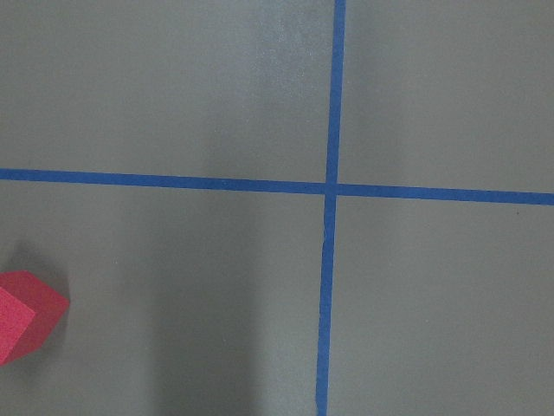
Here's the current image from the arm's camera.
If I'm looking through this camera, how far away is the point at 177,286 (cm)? 34.7 centimetres
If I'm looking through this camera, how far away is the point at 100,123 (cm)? 35.4 centimetres
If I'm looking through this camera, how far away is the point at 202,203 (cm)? 35.0 centimetres
